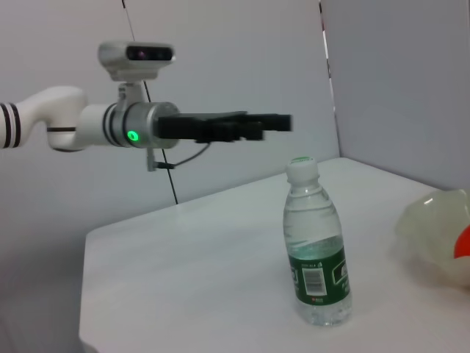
Let's figure out how wide the bottle is. Use centimeters. Don't use digits. Six centimetres
Need to know how long the bottle is before moving on. Use centimeters. Don't use digits. Eighteen centimetres
Can you tell how far the bottle is from the camera in centimeters? Don't use digits. Forty-four centimetres
